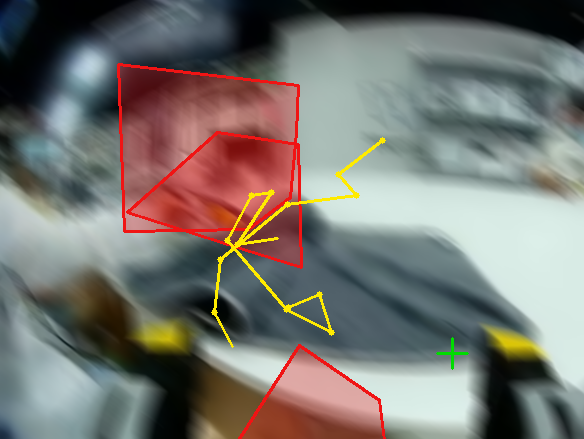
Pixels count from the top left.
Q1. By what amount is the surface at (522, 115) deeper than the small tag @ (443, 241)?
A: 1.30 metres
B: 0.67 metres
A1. A

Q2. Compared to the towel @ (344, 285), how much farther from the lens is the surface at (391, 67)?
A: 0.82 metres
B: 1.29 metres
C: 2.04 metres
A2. C

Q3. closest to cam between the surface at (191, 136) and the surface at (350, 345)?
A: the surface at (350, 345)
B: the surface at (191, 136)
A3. A

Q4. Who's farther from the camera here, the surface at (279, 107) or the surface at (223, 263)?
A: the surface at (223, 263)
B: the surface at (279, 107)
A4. B

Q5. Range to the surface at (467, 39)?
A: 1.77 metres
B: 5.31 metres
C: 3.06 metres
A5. A

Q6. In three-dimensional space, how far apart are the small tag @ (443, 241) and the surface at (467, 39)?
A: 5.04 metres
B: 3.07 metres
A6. B

